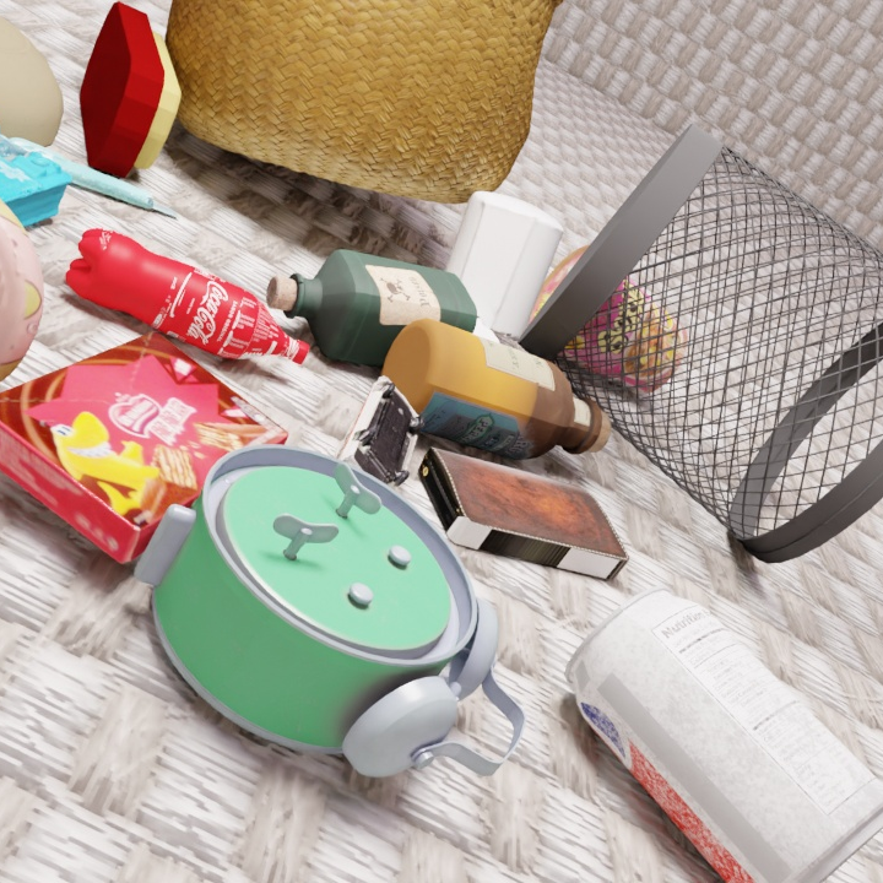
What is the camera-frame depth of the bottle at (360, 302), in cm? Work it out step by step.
Edges: (268, 286), (474, 330)
True size across the line of sight ≈ 13.6 cm
Size in pixels = √((474 − 268)² + (330 − 286)²) = 211 px
Focal length ≈ 1130 px
Distance = focal length × true size / size in pixels = 1130 × 13.6 / 211 = 72.8 cm
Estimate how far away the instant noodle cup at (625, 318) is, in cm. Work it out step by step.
Edges: (545, 279), (670, 379)
True size across the line of sight ≈ 13.4 cm
Size in pixels = √((670 − 545)² + (379 − 279)²) = 160 px
Distance = focal length × true size / size in pixels = 1130 × 13.4 / 160 = 94.6 cm
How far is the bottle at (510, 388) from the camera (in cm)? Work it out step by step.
Edges: (384, 362), (609, 436)
True size across the line of sight ≈ 15.1 cm
Size in pixels = √((609 − 384)² + (436 − 362)²) = 237 px
Distance = focal length × true size / size in pixels = 1130 × 15.1 / 237 = 72.0 cm
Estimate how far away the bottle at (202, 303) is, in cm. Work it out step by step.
Edges: (78, 249), (308, 352)
True size across the line of sight ≈ 14.4 cm
Size in pixels = √((308 − 78)² + (352 − 249)²) = 252 px
Distance = focal length × true size / size in pixels = 1130 × 14.4 / 252 = 64.6 cm
